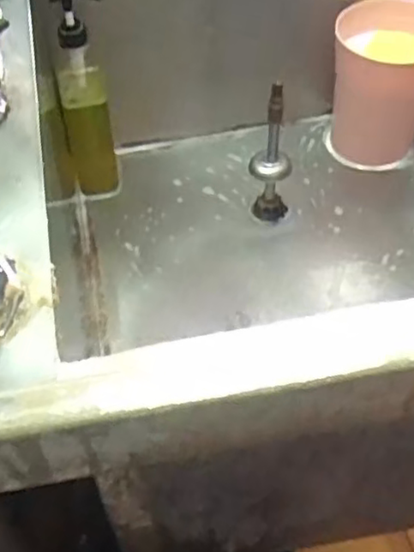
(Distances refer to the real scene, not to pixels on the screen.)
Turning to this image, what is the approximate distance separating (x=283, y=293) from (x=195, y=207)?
0.654 feet

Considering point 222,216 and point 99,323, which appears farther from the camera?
point 222,216

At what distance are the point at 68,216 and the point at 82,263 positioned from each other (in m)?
0.099

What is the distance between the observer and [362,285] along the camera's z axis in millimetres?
862

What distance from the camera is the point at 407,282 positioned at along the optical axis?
87.0cm

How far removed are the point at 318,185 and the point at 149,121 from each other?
15.69 inches

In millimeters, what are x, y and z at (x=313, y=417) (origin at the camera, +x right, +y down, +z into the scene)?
(46, 62, 297)

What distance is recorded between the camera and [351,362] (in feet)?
0.936

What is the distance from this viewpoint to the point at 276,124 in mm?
827

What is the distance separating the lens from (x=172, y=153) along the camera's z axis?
3.348 feet

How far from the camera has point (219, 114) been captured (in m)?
1.255

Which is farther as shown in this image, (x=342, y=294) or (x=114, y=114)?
(x=114, y=114)

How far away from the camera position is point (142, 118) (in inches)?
48.53

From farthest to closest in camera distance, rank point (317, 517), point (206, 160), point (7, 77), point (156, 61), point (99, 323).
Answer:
point (156, 61) > point (206, 160) > point (99, 323) > point (317, 517) > point (7, 77)

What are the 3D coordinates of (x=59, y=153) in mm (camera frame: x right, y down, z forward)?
(-208, -174, 906)

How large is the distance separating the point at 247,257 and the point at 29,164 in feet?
1.707

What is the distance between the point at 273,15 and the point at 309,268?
43.7 centimetres

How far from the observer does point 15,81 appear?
0.468 m

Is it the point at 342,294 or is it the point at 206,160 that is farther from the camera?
the point at 206,160

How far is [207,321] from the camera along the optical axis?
0.822 m

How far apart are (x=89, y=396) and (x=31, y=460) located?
0.130ft

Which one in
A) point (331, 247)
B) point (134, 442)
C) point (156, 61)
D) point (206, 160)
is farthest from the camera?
point (156, 61)

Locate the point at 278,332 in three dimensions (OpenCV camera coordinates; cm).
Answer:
(3.3, 2.7, 32.0)
